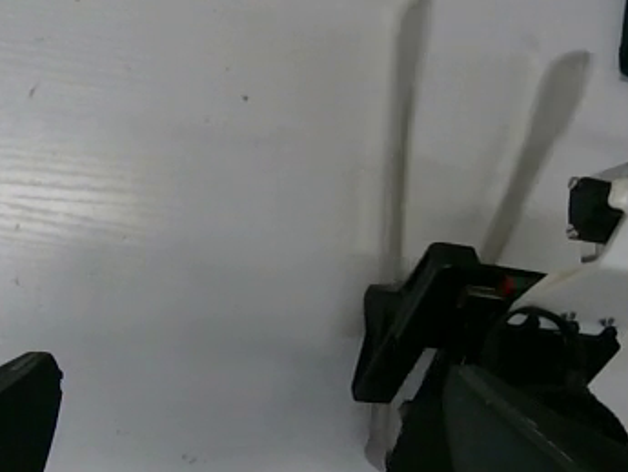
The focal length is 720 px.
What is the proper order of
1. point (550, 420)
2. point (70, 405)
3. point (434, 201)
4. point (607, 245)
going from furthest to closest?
point (434, 201) > point (70, 405) > point (607, 245) > point (550, 420)

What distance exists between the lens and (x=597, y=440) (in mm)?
101

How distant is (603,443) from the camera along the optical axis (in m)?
0.10

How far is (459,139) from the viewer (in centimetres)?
43.8

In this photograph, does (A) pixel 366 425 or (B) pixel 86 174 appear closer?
(B) pixel 86 174

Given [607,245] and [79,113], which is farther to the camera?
[79,113]

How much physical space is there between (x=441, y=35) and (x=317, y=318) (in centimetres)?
18.2

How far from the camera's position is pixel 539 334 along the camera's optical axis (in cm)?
29.9

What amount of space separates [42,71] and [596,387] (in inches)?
15.16

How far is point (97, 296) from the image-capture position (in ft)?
1.22

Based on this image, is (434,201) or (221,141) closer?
(221,141)

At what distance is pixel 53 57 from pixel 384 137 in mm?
186

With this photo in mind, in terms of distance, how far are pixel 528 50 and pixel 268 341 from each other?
0.784 feet

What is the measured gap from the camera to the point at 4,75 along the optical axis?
360mm

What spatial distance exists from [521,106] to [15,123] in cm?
29.4

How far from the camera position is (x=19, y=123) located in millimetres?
361

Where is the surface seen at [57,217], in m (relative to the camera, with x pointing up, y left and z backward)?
(0.009, 0.133, -0.366)

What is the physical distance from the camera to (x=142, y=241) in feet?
1.25

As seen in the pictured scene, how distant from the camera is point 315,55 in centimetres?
41.1

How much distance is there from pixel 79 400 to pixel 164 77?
177 mm

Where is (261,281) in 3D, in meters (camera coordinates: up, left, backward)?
(-0.026, 0.030, -0.399)

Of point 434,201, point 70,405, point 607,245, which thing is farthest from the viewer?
point 434,201

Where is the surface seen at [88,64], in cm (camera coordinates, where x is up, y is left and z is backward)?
(8.8, 11.7, -37.3)
